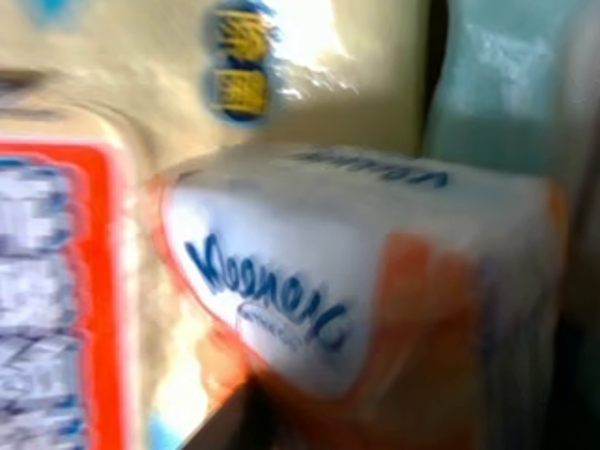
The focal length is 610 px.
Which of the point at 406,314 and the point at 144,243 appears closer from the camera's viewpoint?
the point at 406,314

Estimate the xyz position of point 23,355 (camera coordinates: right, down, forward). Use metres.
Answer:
(-0.048, 0.023, 0.114)

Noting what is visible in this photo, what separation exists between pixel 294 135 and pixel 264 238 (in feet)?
0.093

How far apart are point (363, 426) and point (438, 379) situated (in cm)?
1.2

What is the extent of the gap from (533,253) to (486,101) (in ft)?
0.085

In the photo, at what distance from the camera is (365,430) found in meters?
0.073

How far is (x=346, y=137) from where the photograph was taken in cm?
10.0

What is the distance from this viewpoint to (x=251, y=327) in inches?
3.20

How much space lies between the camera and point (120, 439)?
12.3 centimetres

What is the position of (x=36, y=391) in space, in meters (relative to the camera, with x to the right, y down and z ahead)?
(-0.047, 0.030, 0.117)

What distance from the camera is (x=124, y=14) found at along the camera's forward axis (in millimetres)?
98

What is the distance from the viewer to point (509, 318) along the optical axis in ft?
0.216

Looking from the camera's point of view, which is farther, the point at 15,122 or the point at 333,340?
the point at 15,122

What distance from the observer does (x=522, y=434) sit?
72 mm

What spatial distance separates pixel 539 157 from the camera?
0.261ft

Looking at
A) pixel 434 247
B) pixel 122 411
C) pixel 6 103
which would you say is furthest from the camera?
pixel 122 411

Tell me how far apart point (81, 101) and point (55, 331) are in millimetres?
41

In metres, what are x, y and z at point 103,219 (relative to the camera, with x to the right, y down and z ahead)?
(-0.032, -0.001, 0.107)

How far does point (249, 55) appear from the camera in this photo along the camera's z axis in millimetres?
98

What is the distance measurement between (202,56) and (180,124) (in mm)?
11

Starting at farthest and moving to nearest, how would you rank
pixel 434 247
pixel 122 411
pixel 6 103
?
pixel 122 411
pixel 6 103
pixel 434 247

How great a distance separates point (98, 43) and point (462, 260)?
69 mm

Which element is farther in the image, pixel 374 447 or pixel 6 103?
pixel 6 103
